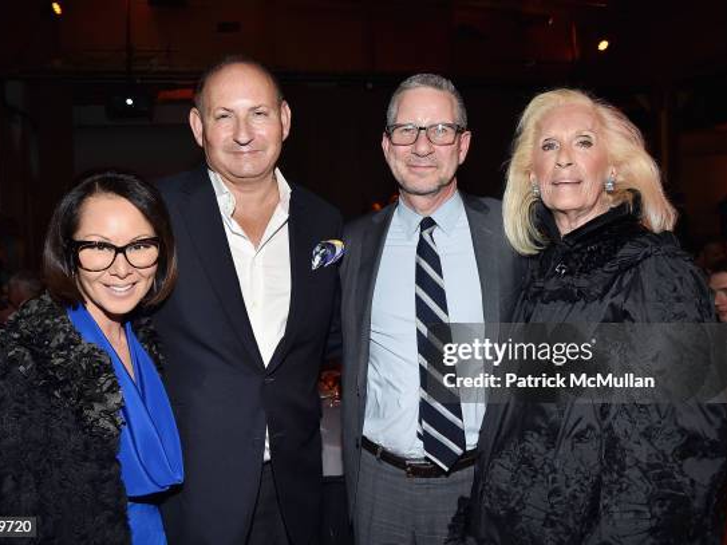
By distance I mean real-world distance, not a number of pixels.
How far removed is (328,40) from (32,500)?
12.8 m

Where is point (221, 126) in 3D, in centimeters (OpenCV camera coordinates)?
(-50, -52, 244)

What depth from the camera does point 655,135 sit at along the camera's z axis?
12.6 meters

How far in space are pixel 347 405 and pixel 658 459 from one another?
46.2 inches

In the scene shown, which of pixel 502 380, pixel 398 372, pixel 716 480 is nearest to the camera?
pixel 716 480

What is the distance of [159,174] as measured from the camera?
50.0ft

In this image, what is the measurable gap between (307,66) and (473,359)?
11719mm

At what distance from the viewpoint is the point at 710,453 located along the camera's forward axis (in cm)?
162

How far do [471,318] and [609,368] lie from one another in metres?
0.76

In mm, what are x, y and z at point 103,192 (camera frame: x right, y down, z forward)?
(-710, -220, 1871)

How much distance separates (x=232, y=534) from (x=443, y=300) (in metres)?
1.06

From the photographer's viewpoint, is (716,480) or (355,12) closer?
(716,480)

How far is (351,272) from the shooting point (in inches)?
103

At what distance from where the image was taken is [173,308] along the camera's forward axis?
88.5 inches

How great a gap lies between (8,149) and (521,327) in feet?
42.6

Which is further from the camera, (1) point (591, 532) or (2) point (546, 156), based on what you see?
(2) point (546, 156)

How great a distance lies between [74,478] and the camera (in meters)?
1.62

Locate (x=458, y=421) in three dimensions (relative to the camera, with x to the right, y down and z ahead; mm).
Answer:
(323, 506, 2345)

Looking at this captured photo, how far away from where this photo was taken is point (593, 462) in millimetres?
1705

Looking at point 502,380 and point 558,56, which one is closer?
point 502,380

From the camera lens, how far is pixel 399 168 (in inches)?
101

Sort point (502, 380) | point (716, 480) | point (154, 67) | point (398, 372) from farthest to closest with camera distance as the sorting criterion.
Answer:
point (154, 67), point (398, 372), point (502, 380), point (716, 480)

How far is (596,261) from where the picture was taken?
1.83m
